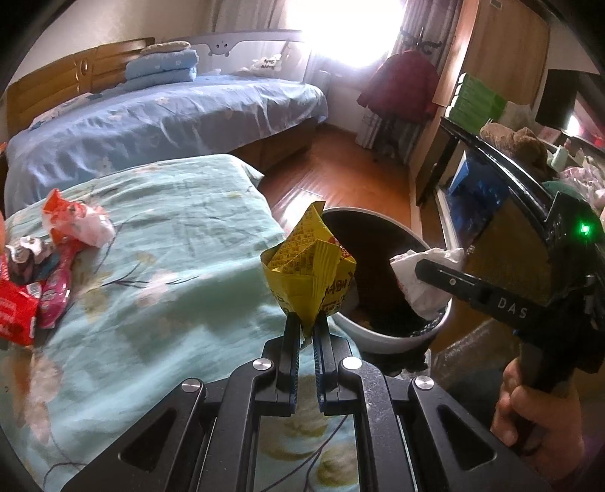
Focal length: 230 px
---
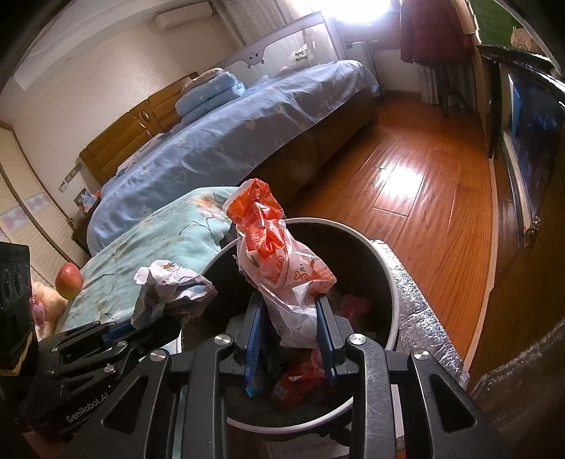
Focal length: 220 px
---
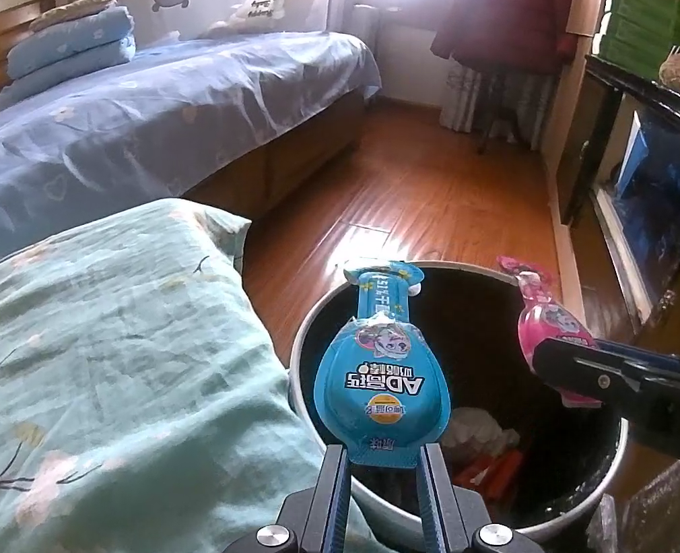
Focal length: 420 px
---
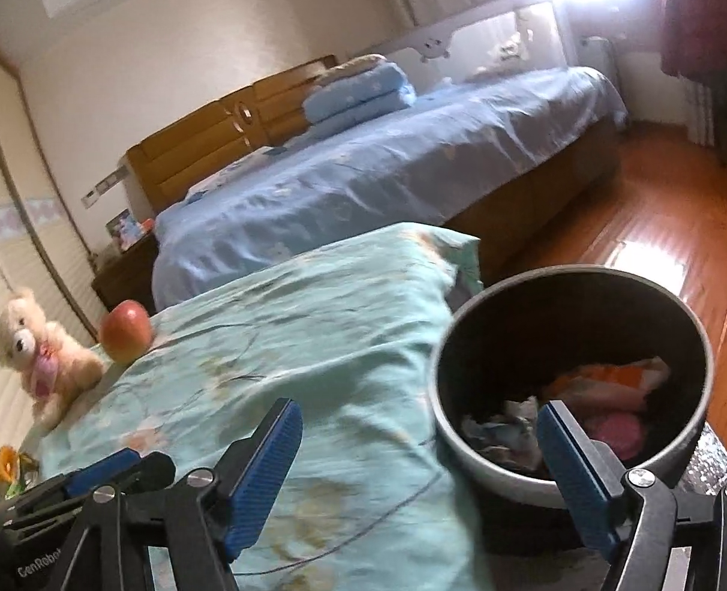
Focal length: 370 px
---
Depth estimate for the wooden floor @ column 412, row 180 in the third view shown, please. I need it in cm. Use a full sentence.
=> From where the picture was taken, the wooden floor @ column 412, row 180 in the third view shown is about 154.5 cm away.
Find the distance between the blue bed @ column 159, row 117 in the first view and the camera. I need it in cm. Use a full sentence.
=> The z-distance from the camera to the blue bed @ column 159, row 117 in the first view is 41.1 cm.
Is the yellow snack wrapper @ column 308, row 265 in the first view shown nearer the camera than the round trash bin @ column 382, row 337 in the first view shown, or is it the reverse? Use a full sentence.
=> Between the yellow snack wrapper @ column 308, row 265 in the first view shown and the round trash bin @ column 382, row 337 in the first view shown, the one that comes first in depth is the yellow snack wrapper.
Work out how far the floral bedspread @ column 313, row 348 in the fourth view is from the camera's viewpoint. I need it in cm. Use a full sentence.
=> Looking through the camera, the floral bedspread @ column 313, row 348 in the fourth view is about 30.7 cm away.
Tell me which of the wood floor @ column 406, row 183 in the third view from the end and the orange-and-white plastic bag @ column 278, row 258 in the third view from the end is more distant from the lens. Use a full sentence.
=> Of the pair the wood floor @ column 406, row 183 in the third view from the end and the orange-and-white plastic bag @ column 278, row 258 in the third view from the end, the one farther out is the wood floor.
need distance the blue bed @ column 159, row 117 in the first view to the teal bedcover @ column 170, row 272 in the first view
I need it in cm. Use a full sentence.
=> Measured point to point, the blue bed @ column 159, row 117 in the first view and the teal bedcover @ column 170, row 272 in the first view are 50.5 cm apart.
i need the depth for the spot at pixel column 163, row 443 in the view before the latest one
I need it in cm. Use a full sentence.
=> The spot at pixel column 163, row 443 in the view before the latest one sits 14.5 cm from the camera.
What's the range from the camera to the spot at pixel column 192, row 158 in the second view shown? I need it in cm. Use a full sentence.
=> The spot at pixel column 192, row 158 in the second view shown appears at a camera distance of 58.7 cm.
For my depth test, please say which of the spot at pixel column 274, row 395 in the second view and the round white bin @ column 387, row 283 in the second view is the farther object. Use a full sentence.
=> Given the spot at pixel column 274, row 395 in the second view and the round white bin @ column 387, row 283 in the second view, the farther one from the lens is the spot at pixel column 274, row 395 in the second view.
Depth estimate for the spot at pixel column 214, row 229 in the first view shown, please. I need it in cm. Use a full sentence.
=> The camera is separated from the spot at pixel column 214, row 229 in the first view shown by 20.8 cm.
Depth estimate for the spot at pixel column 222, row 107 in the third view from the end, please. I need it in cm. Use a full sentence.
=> The distance between the lens and the spot at pixel column 222, row 107 in the third view from the end is 125.3 cm.
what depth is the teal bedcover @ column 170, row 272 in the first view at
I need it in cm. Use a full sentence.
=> The z-distance from the camera to the teal bedcover @ column 170, row 272 in the first view is 16.6 cm.
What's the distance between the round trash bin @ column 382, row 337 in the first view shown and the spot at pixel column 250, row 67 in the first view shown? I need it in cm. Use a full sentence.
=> The direct distance between the round trash bin @ column 382, row 337 in the first view shown and the spot at pixel column 250, row 67 in the first view shown works out to 207.9 cm.
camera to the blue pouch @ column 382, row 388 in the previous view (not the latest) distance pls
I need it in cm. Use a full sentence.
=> The camera is separated from the blue pouch @ column 382, row 388 in the previous view (not the latest) by 12.4 cm.
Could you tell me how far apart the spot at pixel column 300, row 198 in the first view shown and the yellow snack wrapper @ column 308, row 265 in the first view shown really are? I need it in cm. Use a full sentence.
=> The 3D distance between the spot at pixel column 300, row 198 in the first view shown and the yellow snack wrapper @ column 308, row 265 in the first view shown comes to 110.9 cm.
